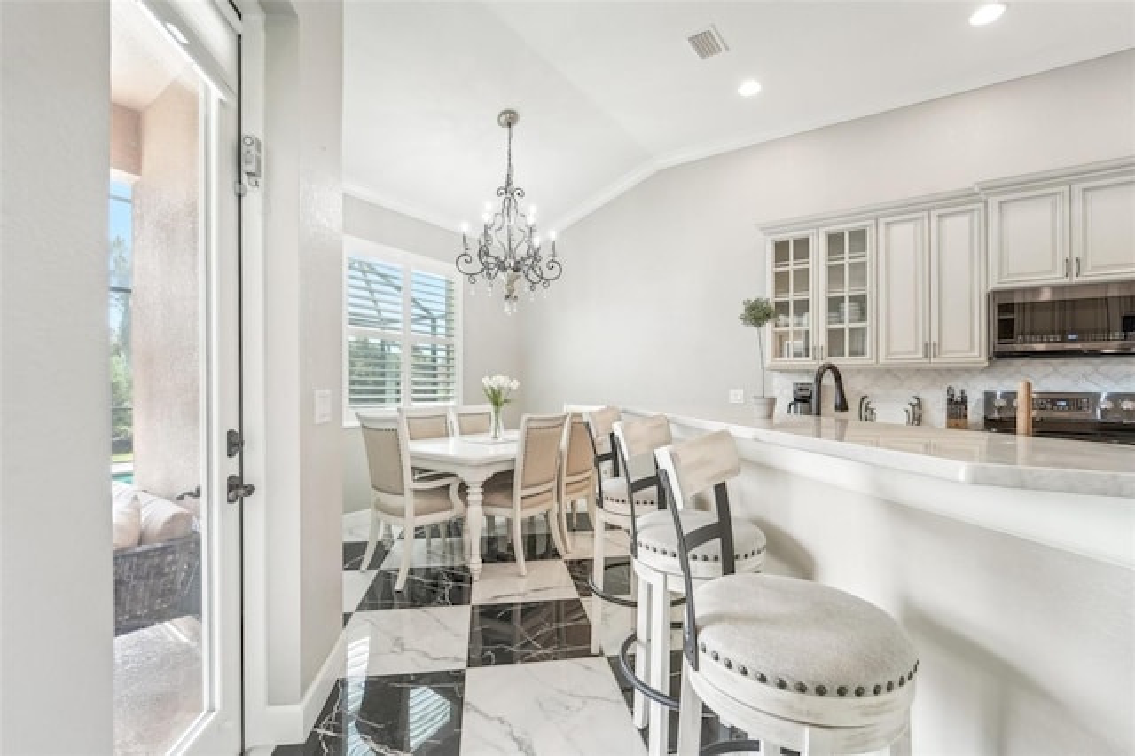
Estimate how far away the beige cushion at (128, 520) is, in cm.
108.9
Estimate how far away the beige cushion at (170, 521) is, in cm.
121.8
